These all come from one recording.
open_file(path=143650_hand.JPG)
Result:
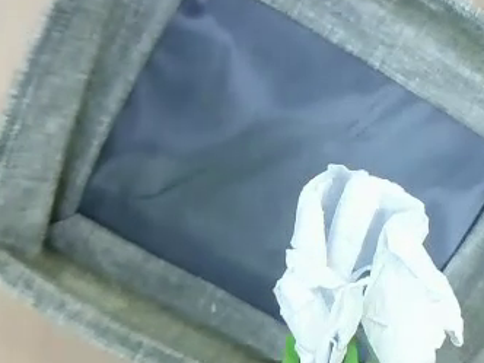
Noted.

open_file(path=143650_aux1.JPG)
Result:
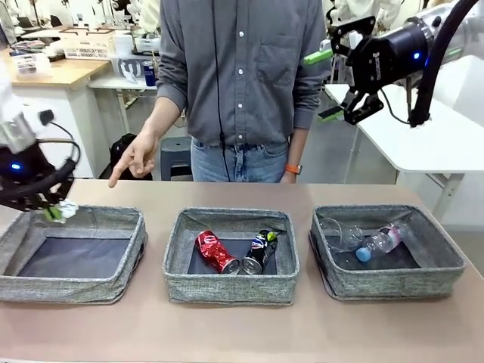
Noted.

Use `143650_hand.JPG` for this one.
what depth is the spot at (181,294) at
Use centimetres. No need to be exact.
approximately 31 cm

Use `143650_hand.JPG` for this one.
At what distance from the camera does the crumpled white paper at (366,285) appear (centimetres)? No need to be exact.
approximately 13 cm

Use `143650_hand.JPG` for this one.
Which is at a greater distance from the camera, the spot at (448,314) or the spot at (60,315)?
the spot at (60,315)

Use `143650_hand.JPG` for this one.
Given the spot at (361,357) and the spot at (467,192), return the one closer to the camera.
the spot at (361,357)

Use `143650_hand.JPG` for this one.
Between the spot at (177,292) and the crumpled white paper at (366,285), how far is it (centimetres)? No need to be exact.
approximately 20 cm

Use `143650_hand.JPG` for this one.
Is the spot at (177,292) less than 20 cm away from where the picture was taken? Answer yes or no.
no

